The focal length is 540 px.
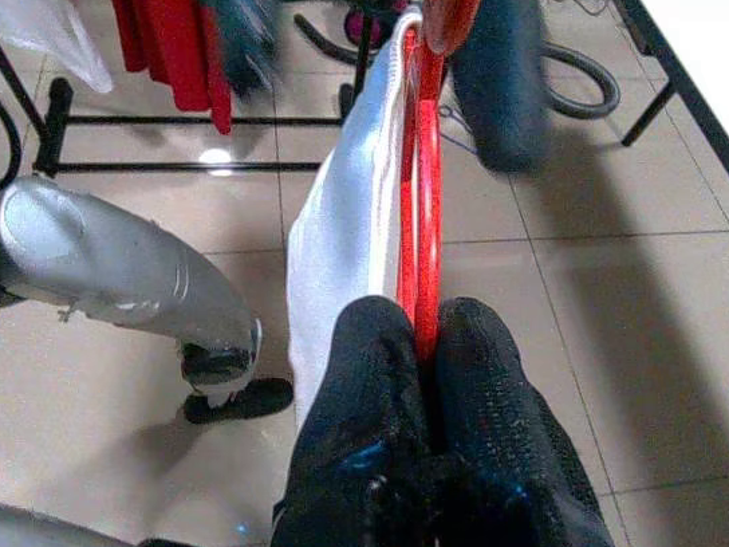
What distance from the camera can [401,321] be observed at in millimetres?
82

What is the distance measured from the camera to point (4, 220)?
0.39 meters

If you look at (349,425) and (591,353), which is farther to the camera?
(591,353)

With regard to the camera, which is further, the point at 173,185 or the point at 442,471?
the point at 173,185

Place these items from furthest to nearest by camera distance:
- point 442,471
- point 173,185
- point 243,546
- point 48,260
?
1. point 173,185
2. point 243,546
3. point 48,260
4. point 442,471

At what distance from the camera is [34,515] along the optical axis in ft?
1.19

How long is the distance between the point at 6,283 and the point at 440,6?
428 mm

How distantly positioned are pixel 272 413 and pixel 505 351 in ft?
2.96

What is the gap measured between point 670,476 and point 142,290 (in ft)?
3.17

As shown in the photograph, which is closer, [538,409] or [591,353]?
[538,409]

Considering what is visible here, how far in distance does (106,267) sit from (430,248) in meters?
0.41

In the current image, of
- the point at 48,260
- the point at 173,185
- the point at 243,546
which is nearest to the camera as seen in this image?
the point at 48,260

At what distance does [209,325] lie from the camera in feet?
1.86

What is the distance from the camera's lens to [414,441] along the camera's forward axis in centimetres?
6.2

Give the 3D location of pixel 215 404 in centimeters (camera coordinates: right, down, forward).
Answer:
(-24.3, 21.3, 87.9)

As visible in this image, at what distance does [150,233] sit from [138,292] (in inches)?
2.13

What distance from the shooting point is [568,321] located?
111.2 centimetres

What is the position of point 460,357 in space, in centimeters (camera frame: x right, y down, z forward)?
(1.3, 1.2, 7.4)

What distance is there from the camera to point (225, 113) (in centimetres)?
115.9

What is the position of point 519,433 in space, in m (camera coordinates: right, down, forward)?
(0.018, 0.018, 0.061)

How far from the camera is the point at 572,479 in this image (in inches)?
2.37

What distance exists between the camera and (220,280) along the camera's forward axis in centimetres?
58.5
